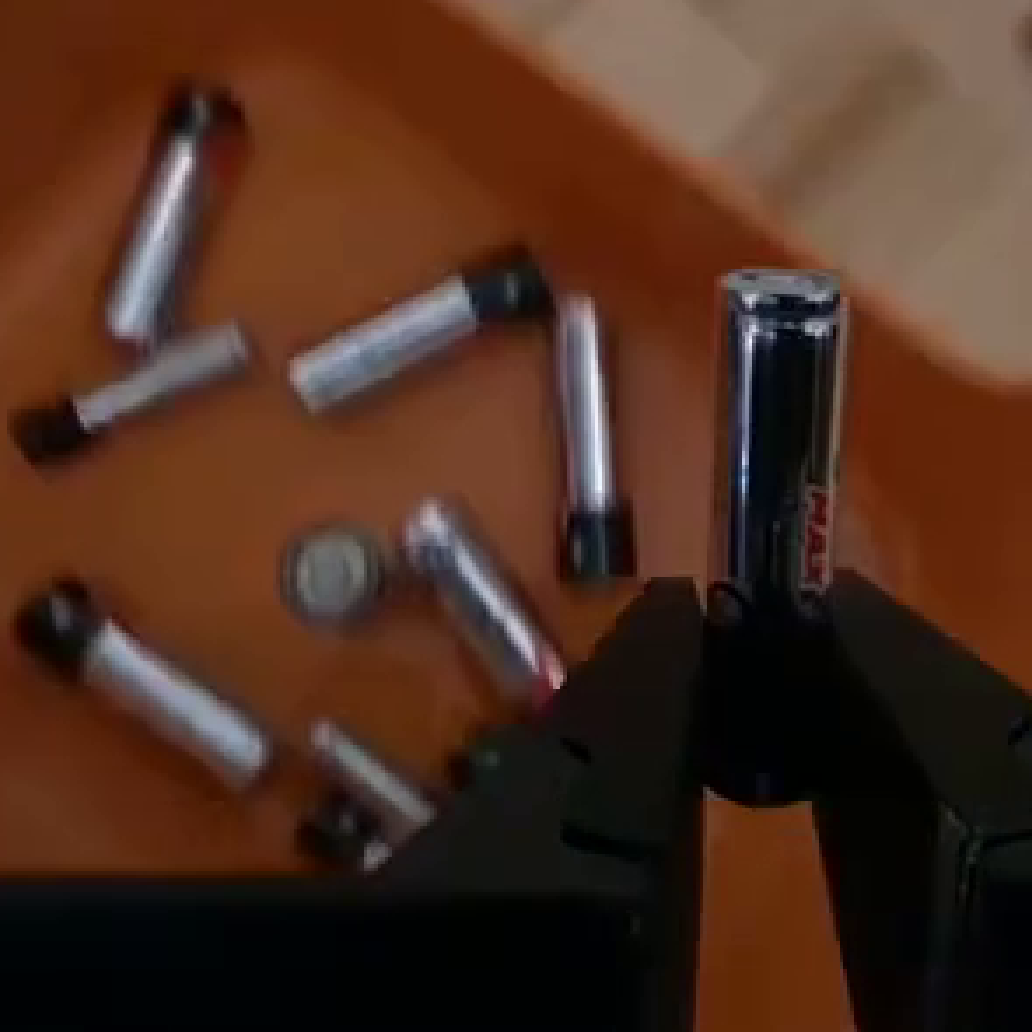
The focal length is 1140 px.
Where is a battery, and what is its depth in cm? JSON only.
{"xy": [495, 295], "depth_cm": 20.3}
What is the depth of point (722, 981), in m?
0.185
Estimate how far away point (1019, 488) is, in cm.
17.1
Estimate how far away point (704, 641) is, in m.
0.090
